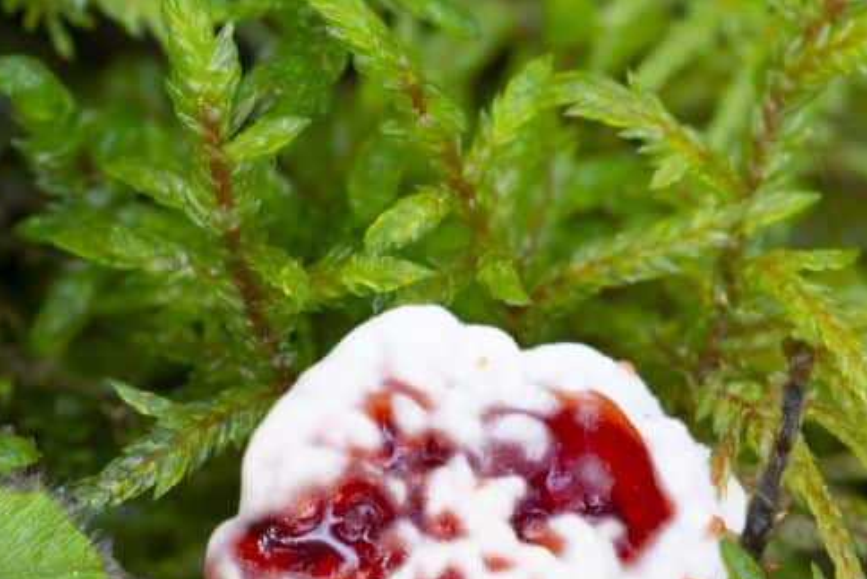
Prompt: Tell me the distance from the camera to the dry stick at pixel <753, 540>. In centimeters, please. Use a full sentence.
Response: From the lens, the dry stick at pixel <753, 540> is about 14.2 centimeters away.

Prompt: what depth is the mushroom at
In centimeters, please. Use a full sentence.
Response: The camera depth at the mushroom is 13.5 centimeters.

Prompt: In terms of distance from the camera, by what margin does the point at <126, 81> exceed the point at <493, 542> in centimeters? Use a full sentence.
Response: Behind the point at <493, 542>, at a greater camera distance, sits the point at <126, 81>, by 4.1 centimeters.

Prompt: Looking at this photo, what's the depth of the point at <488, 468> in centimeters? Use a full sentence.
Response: The z-distance from the camera to the point at <488, 468> is 13.8 centimeters.

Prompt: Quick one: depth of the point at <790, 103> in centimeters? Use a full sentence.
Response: The camera sees the point at <790, 103> at a depth of 15.4 centimeters.

